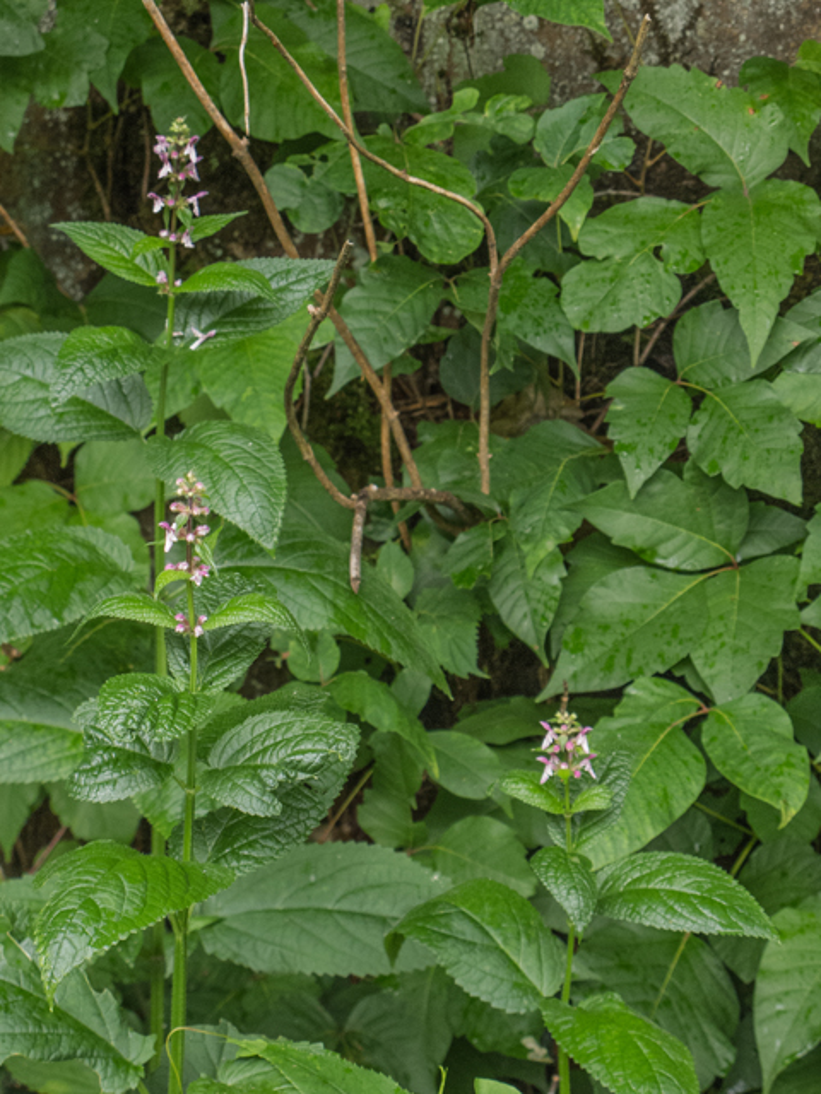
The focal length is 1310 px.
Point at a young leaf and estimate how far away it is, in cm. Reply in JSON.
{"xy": [317, 910], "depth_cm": 79.5}
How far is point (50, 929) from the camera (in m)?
0.557
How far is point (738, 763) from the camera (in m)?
0.845
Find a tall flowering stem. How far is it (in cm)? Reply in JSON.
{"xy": [177, 235], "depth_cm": 71.6}
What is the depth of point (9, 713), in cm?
77.8
